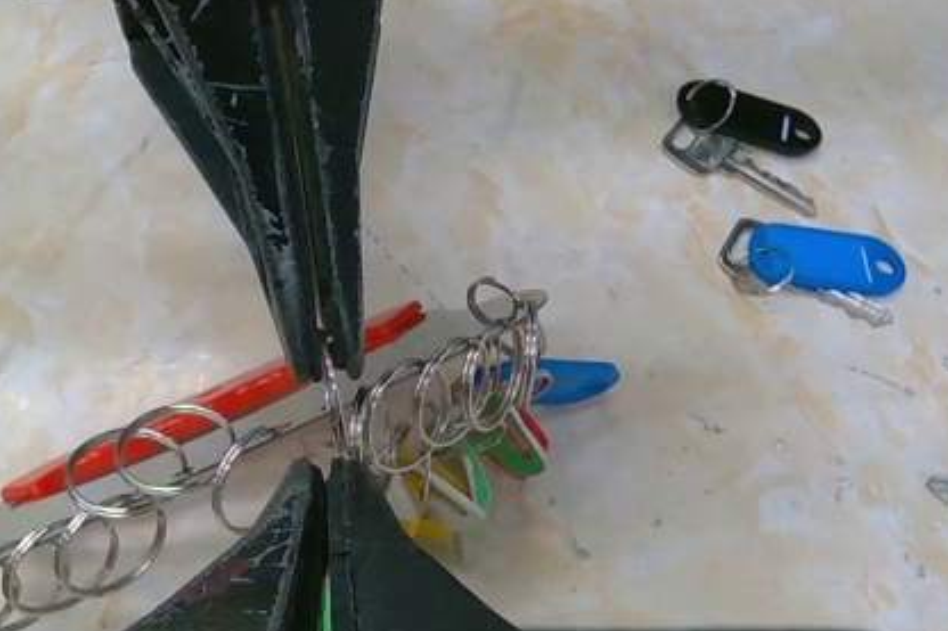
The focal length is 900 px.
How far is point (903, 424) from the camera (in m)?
0.252
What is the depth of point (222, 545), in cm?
23.3
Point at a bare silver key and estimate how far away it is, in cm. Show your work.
Position in the image: (705, 151)
Edges: (664, 136), (805, 194)
Apparent span = √((805 − 664)² + (194 − 136)²) = 152 px
Actual span ≈ 4.9 cm
Depth = focal length × actual span / apparent span = 900 × 4.9 / 152 = 29.0 cm
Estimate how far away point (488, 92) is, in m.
0.305
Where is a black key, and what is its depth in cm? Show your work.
Position in the image: (714, 105)
Edges: (677, 95), (821, 138)
Apparent span = √((821 − 677)² + (138 − 95)²) = 150 px
Actual span ≈ 4.9 cm
Depth = focal length × actual span / apparent span = 900 × 4.9 / 150 = 29.4 cm
